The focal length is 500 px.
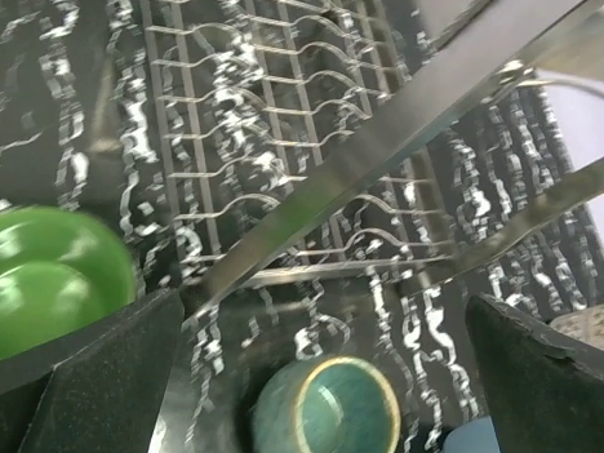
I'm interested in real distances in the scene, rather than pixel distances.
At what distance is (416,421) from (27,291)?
372 millimetres

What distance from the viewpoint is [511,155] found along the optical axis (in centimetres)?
75.6

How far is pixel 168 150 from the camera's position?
0.488 meters

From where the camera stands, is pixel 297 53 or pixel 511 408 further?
pixel 297 53

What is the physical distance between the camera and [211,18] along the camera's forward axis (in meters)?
0.575

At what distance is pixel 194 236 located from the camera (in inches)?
18.35

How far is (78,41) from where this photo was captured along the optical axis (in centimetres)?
48.9

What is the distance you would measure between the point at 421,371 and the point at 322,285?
0.143 meters

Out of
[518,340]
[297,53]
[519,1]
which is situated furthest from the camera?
[297,53]

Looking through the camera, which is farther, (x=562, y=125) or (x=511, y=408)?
(x=562, y=125)

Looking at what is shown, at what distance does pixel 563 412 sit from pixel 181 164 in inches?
17.43

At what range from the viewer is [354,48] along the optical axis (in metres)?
0.674

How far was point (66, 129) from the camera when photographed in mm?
450

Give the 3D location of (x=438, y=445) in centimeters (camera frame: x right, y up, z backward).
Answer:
(13.9, -22.4, -49.9)

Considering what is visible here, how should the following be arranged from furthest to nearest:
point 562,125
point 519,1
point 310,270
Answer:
1. point 562,125
2. point 310,270
3. point 519,1

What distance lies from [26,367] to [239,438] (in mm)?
361

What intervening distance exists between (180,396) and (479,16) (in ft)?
1.187

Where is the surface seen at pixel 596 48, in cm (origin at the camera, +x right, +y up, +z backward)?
(10.4, 6.3, -17.2)

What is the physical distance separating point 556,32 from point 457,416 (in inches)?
18.84

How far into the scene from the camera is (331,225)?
0.544 meters

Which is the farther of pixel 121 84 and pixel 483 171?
pixel 483 171

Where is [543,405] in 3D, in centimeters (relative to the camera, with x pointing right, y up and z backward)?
(4.8, -3.6, -9.6)

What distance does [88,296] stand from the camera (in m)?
0.394
